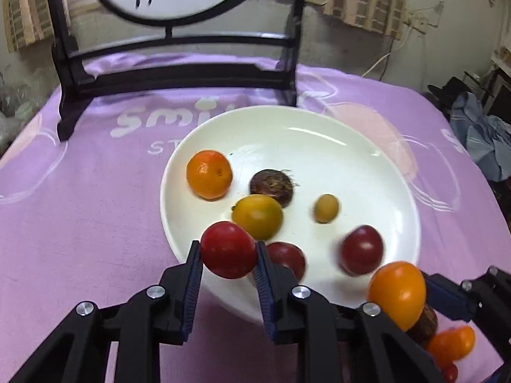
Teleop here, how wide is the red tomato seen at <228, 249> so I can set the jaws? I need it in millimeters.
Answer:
26 millimeters
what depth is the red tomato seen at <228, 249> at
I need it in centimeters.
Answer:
10.4 centimeters
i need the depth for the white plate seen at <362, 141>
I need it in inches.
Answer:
10.0 inches
